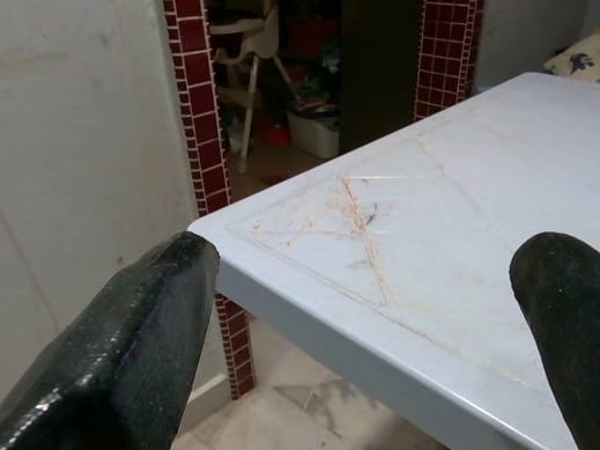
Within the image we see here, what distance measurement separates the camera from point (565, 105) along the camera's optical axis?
0.79 metres

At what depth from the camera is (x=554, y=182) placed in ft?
1.57

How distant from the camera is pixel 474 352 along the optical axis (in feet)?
0.91

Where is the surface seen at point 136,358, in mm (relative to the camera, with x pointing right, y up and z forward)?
(-22, -18, 64)

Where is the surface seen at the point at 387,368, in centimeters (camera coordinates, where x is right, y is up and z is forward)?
(5.3, -8.7, 28.0)

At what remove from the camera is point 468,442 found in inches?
9.84

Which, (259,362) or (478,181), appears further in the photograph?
(259,362)

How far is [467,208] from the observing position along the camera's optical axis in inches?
17.10

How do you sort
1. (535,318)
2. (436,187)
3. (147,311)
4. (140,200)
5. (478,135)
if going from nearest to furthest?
(147,311) → (535,318) → (436,187) → (478,135) → (140,200)

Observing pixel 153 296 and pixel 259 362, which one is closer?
pixel 153 296

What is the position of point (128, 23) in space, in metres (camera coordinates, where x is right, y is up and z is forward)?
(-0.263, 0.310, 0.735)

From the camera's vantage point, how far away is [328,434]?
1039 millimetres

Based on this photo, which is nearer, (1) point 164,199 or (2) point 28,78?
(2) point 28,78

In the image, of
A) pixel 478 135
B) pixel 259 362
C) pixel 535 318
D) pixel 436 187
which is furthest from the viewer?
pixel 259 362

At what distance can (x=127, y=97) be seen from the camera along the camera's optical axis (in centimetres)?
77.2

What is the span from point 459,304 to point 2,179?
2.194 ft

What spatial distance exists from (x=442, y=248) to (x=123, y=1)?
624 mm

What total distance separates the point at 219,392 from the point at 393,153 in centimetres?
78.2

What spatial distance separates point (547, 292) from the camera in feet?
0.28

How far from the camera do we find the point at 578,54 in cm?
126.3

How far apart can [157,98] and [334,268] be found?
0.57m

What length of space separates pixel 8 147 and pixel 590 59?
1372mm

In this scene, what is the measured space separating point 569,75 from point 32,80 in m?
1.26
